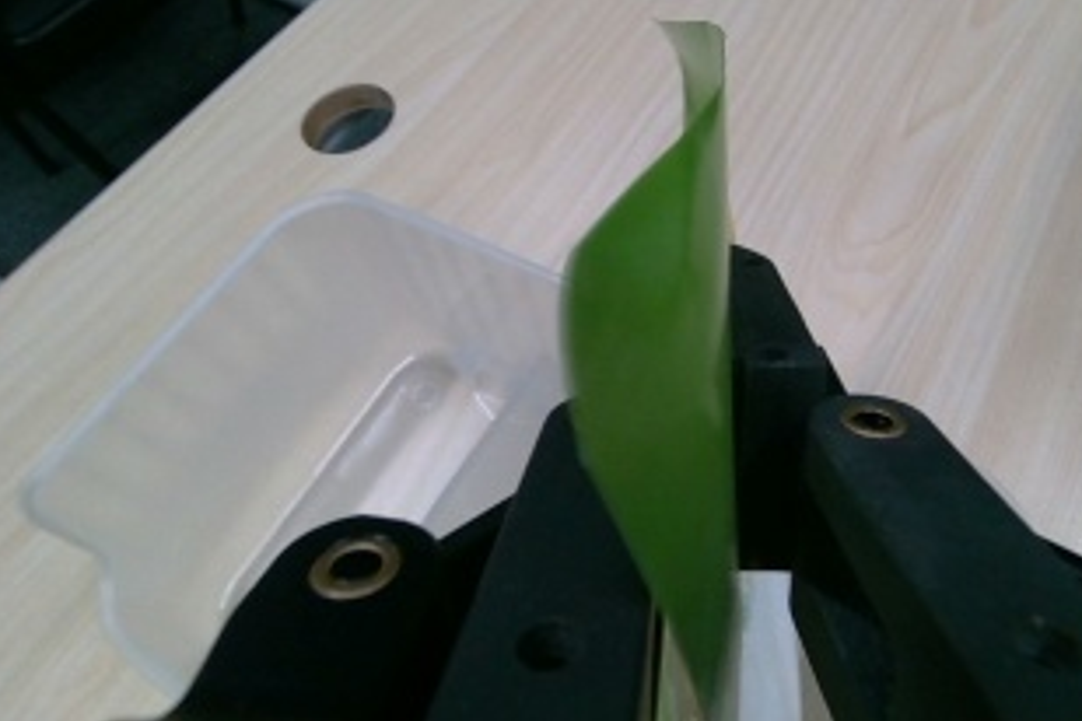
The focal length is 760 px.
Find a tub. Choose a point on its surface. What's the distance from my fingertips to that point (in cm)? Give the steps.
Where the fingertips would meet: pixel (712, 318), depth ~ 11.2 cm
Tub: pixel (278, 411), depth ~ 26.7 cm
Ahead = object depth - fingertip depth = 26.7 - 11.2 = 15.5 cm
Right of the fingertips ~ -13.9 cm
Down from the fingertips ~ 3.5 cm
Total distance = sqrt(ahead**2 + right**2 + down**2) = sqrt(15.5**2 + (-13.9)**2 + 3.5**2) = 21.1 cm
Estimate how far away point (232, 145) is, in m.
0.393
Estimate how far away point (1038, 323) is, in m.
0.300
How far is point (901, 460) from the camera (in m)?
0.070
